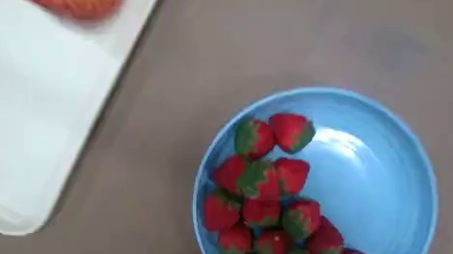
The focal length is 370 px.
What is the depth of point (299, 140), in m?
0.29
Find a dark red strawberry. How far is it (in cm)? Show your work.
Location: (294, 131)
Edges: (286, 113), (301, 149)
Apparent span = sqrt((301 - 286)^2 + (149 - 113)^2) = 39 px
True span: about 3.1 cm
Distance = focal length * true span / apparent span = 370 * 3.1 / 39 = 29.4 cm
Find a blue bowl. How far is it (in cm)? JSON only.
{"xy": [371, 176], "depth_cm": 32.0}
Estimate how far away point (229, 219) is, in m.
0.30
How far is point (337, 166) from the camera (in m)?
0.32
